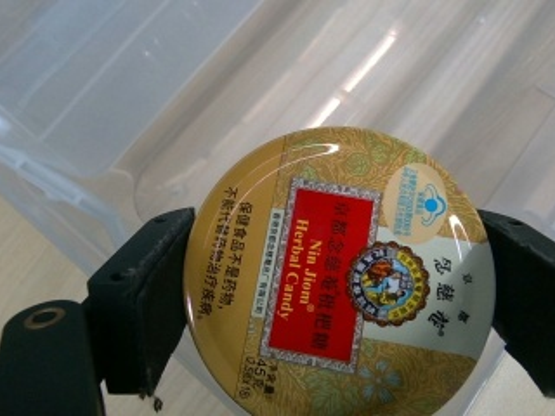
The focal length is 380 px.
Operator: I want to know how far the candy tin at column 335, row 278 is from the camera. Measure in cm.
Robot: 7.9
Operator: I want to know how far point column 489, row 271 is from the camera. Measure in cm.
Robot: 7.7
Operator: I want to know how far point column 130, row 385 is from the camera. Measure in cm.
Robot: 7.1
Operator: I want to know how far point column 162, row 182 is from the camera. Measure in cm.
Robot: 23.5
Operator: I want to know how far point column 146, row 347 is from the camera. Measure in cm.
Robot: 7.0
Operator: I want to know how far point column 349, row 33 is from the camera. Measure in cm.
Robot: 24.4
